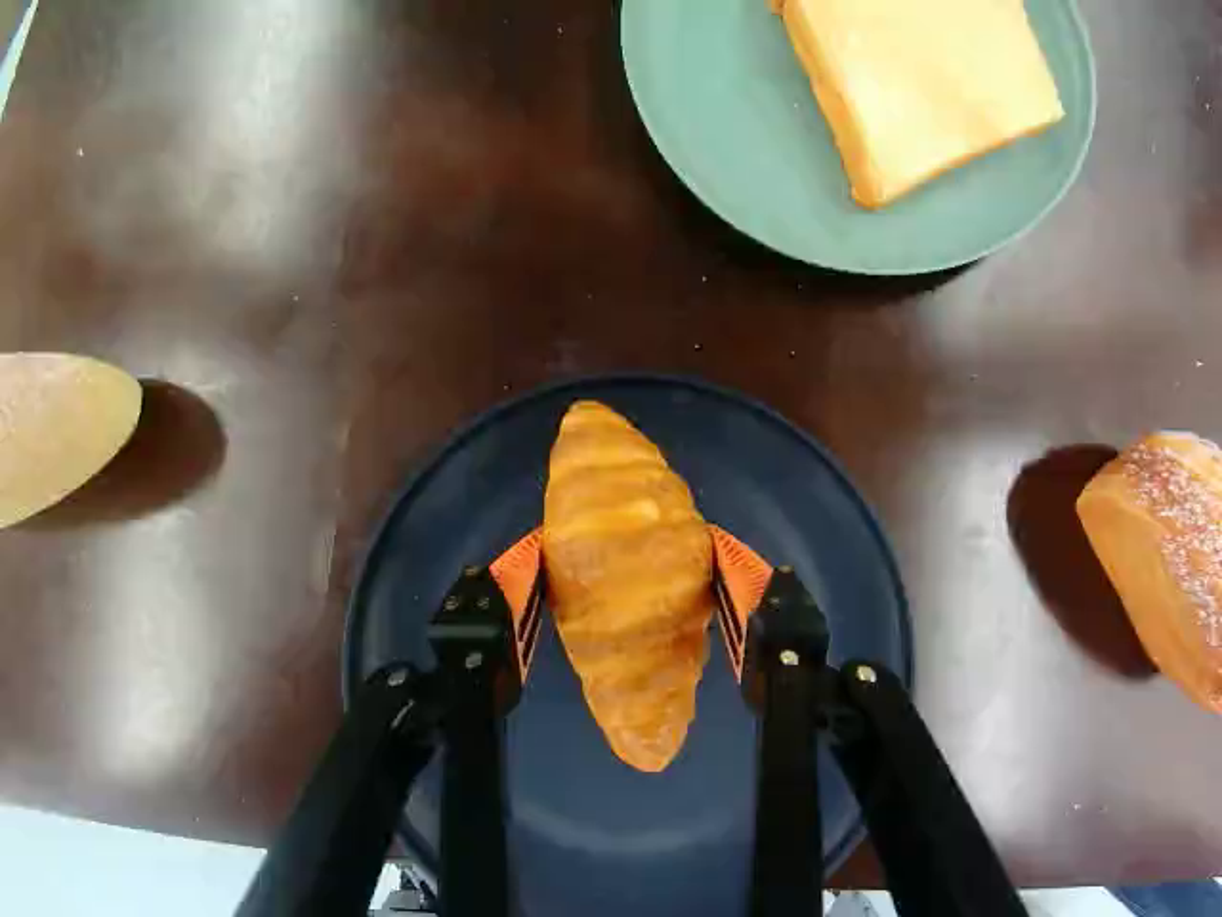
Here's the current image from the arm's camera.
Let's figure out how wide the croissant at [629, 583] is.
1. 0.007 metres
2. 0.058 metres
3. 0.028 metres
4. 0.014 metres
2
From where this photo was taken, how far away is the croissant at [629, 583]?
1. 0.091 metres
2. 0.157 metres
2
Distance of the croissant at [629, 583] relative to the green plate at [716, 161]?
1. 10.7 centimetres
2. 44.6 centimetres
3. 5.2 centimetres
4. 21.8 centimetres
4
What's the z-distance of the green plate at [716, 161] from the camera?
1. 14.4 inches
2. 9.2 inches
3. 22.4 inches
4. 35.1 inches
2
